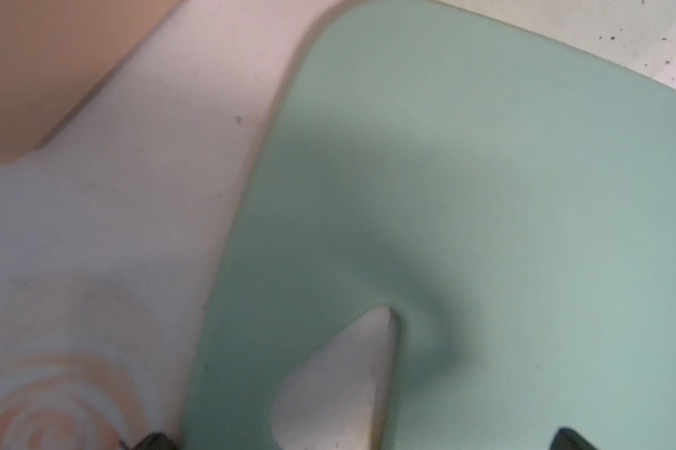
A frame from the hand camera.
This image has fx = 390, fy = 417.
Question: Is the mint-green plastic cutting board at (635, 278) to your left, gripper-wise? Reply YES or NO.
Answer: NO

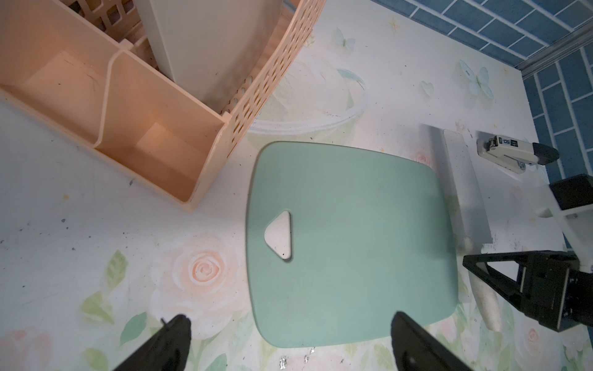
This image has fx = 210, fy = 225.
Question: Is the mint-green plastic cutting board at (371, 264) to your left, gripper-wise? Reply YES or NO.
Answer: NO

